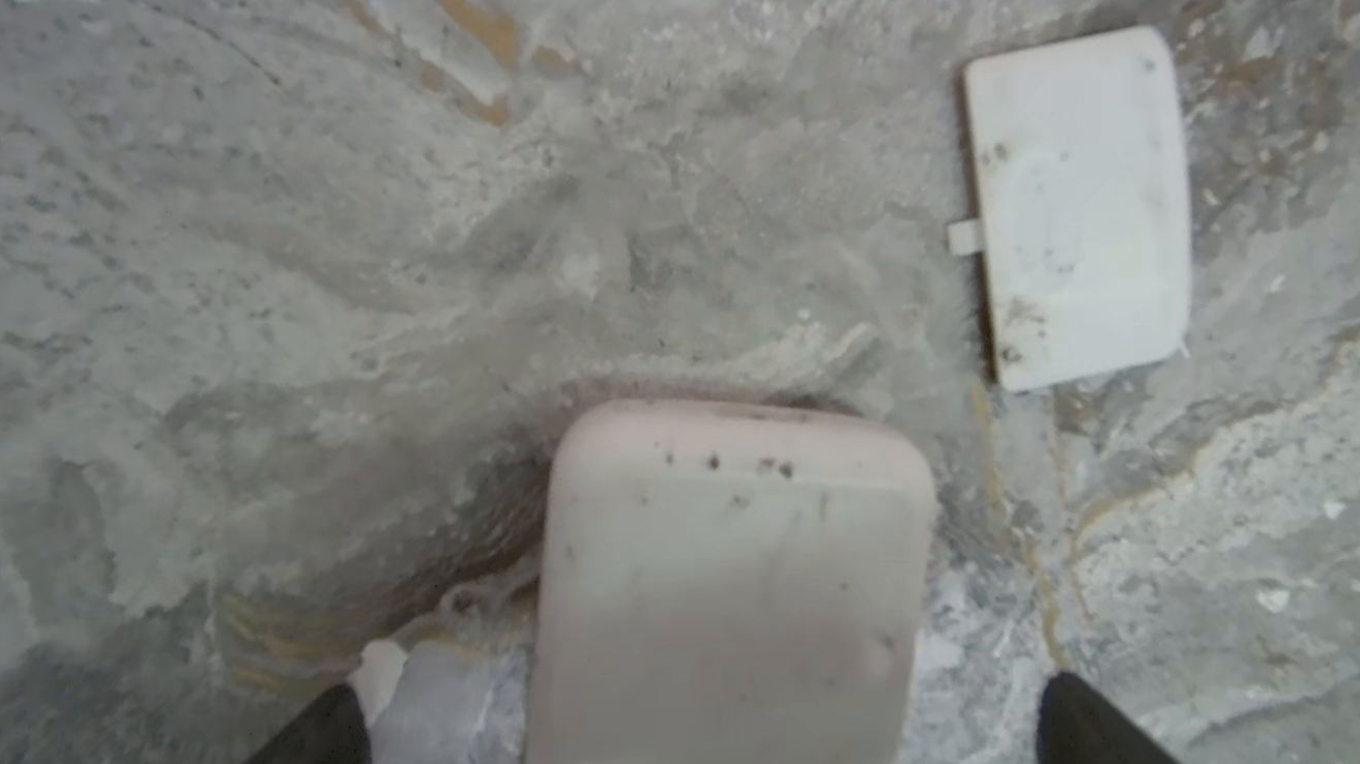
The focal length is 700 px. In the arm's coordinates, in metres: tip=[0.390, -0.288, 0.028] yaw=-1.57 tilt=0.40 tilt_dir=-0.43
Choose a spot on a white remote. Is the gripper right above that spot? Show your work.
White remote: at (727, 594)
Going straight down, the gripper lands at: (692, 725)
Gap right in the picture ≈ 0.004 m
Gap up in the picture ≈ 0.018 m
Picture right, in the arm's axes = (cos(yaw), sin(yaw)) = (cos(-1.57), sin(-1.57)) = (0.001, -1.000)
Picture up, in the arm's axes = (-sin(yaw), cos(yaw)) = (1.000, 0.001)
Move = gap right · picture right + gap up · picture up = 0.004 · (0.001, -1.000) + 0.018 · (1.000, 0.001) = (0.018, -0.004) m
Target = tip + move = (0.390, -0.288) + (0.018, -0.004) = (0.408, -0.292) m
Distance to move = √(0.018² + (-0.004)²) = 0.018 m
Lined up (within 0.02 m)? 0.018 < 0.02, so yes
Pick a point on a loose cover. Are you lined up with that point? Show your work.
Loose cover: at (1074, 206)
Going straight down, the gripper lands at: (692, 725)
Gap right in the picture ≈ 0.060 m
Gap up in the picture ≈ 0.065 m
Picture right, in the arm's axes = (cos(yaw), sin(yaw)) = (cos(-1.57), sin(-1.57)) = (0.001, -1.000)
Picture up, in the arm's axes = (-sin(yaw), cos(yaw)) = (1.000, 0.001)
Move = gap right · picture right + gap up · picture up = 0.060 · (0.001, -1.000) + 0.065 · (1.000, 0.001) = (0.065, -0.060) m
Target = tip + move = (0.390, -0.288) + (0.065, -0.060) = (0.455, -0.348) m
Distance to move = √(0.065² + (-0.060)²) = 0.088 m
Lined up (within 0.02 m)? 0.088 ≥ 0.02, so no
